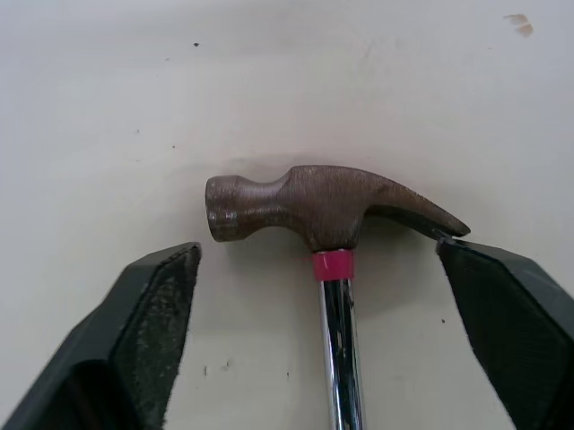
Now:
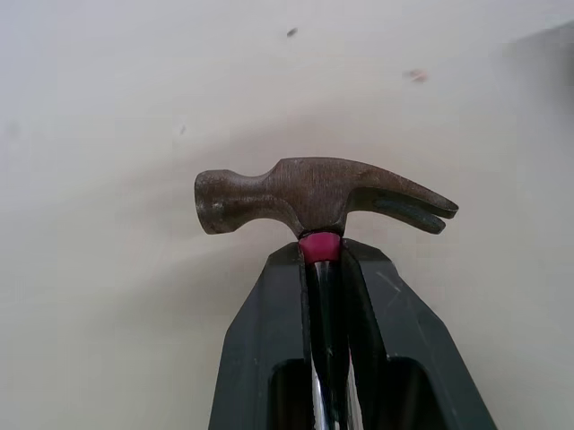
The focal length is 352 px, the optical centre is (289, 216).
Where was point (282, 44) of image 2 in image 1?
out of view
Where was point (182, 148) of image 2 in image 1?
[224, 45]
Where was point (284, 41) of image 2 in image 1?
out of view
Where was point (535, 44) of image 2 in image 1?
out of view
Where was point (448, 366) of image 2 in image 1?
on the gripper
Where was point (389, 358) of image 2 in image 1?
on the gripper
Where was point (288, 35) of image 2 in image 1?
out of view
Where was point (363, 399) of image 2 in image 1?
on the gripper
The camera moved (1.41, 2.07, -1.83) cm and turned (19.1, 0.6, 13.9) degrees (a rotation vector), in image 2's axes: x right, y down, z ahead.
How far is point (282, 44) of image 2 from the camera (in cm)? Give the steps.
In image 1: out of view, so can't triangulate
Depth by eye ≈ 19.3 cm
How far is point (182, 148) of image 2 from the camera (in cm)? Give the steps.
In image 1: (224, 45)
Lens distortion: small
With the camera's turn undone = (224, 45) rotated by (-19.1, -0.6, -13.9) degrees = (204, 191)
Parallax in y = 191 - 148 = 43 px
Pixels from centre = 191 - 216 = -25 px
Depth = (focal length * move down - pixels from centre * move ahead) / parallax = (352 * 2.07 - (-25) * (-1.83)) / 43 = (728.64 - 45.75) / 43 = 682.89 / 43 = 15.9 cm
